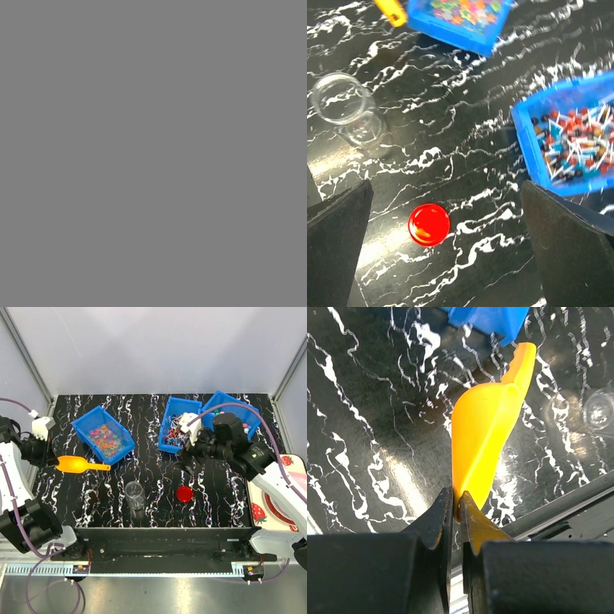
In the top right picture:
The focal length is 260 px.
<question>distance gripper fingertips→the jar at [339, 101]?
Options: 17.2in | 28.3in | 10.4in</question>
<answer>10.4in</answer>
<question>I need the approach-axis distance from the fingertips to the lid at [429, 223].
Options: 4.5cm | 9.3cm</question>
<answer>9.3cm</answer>
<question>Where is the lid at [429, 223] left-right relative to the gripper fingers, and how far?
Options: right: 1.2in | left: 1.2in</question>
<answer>left: 1.2in</answer>
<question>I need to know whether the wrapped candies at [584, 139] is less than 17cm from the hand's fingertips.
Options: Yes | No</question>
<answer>No</answer>
